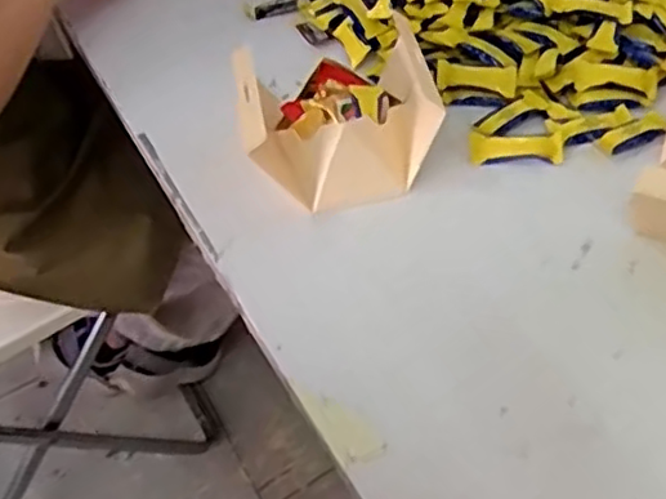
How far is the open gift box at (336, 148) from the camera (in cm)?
57.6
